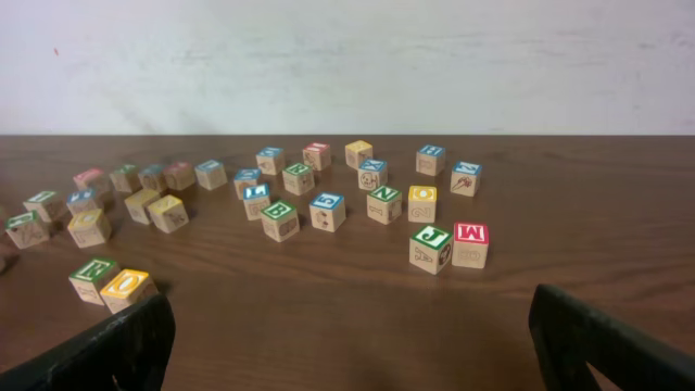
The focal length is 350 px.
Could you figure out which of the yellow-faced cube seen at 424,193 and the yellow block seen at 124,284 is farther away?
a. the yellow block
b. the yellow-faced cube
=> b. the yellow-faced cube
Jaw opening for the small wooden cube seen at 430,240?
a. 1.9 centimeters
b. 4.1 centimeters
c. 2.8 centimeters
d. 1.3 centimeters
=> b. 4.1 centimeters
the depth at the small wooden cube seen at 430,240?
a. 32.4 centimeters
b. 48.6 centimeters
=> a. 32.4 centimeters
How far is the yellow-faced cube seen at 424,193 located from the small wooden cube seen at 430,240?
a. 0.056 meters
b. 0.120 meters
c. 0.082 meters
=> c. 0.082 meters
